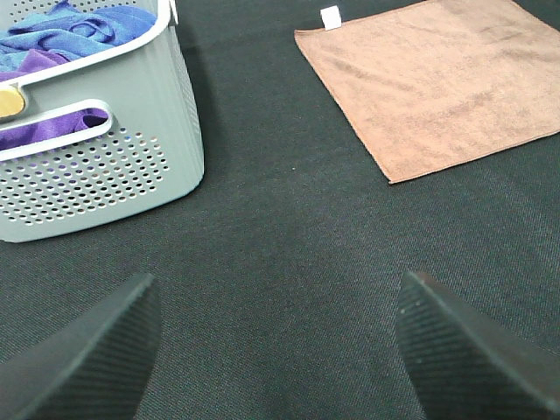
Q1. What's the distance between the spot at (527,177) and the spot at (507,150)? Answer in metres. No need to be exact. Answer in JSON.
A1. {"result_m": 0.04}

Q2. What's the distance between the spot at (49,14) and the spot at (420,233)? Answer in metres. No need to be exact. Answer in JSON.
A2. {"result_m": 0.55}

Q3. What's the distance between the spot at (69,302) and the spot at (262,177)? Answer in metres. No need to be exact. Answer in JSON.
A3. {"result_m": 0.23}

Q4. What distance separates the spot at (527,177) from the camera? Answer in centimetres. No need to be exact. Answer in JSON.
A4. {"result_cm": 45}

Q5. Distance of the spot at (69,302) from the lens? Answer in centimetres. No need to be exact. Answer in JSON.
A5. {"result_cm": 41}

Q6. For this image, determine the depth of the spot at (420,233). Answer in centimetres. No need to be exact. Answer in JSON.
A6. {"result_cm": 42}

